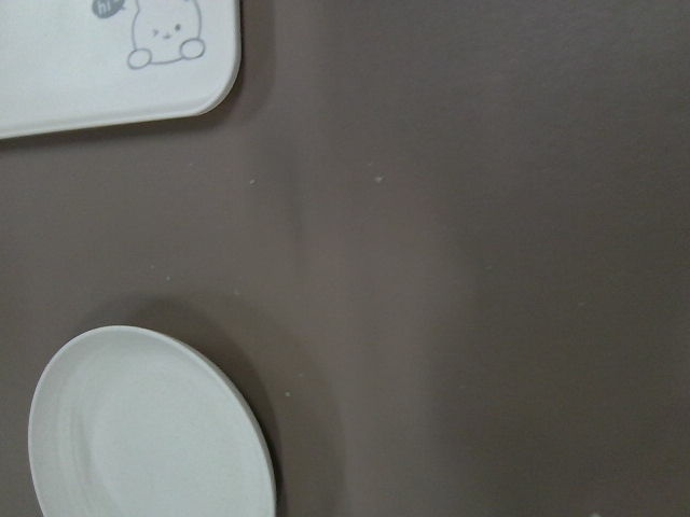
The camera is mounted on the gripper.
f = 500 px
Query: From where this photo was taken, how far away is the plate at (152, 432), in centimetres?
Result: 33.4 cm
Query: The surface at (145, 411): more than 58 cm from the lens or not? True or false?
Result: false
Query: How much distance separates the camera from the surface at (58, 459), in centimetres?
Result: 35.5 cm
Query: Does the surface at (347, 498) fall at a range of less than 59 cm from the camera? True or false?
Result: true
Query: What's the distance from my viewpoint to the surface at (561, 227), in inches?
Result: 9.3 in
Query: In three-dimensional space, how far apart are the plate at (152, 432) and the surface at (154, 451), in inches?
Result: 0.5 in
